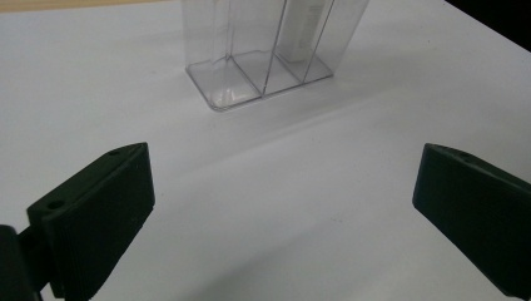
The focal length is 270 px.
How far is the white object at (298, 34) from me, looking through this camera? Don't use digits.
nineteen centimetres

